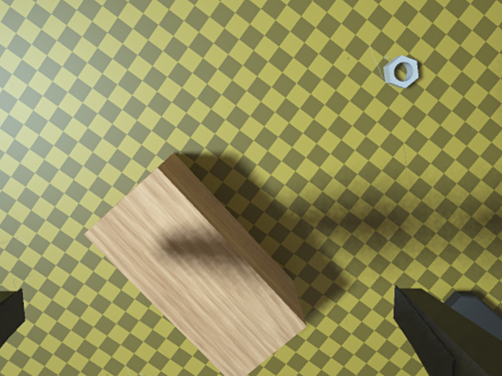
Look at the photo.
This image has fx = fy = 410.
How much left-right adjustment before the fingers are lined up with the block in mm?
My estimate is 7 millimetres left.

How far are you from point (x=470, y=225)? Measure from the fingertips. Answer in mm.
Roughly 153 millimetres.

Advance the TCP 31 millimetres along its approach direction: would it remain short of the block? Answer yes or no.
yes

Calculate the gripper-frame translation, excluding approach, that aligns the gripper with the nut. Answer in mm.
Roughly 87 millimetres right and 69 millimetres up.

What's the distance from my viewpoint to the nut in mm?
I'd say 188 millimetres.

